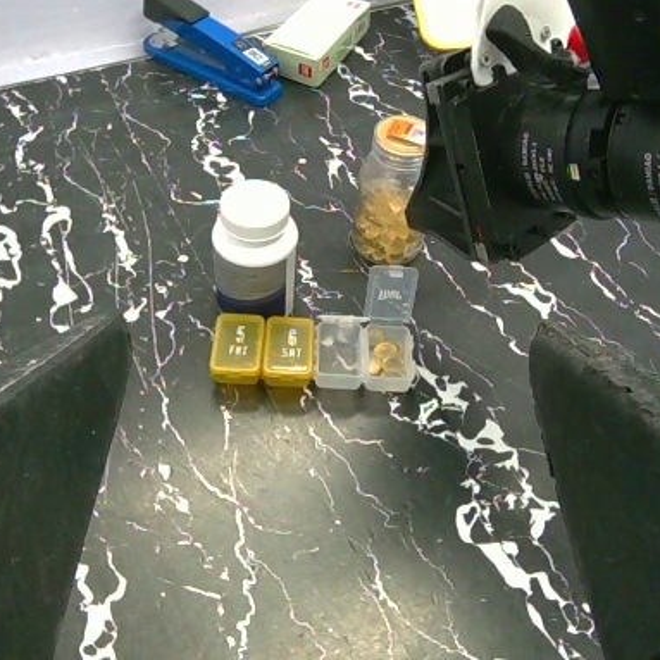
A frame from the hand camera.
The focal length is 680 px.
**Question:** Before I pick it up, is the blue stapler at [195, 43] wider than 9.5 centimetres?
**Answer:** No

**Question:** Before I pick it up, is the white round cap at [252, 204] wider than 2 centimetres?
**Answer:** Yes

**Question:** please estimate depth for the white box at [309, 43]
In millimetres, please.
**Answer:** ~601 millimetres

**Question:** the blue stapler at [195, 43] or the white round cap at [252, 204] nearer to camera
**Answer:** The white round cap

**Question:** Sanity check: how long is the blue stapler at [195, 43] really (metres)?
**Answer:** ~0.148 metres

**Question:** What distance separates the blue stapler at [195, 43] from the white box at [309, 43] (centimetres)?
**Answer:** ~10.0 centimetres

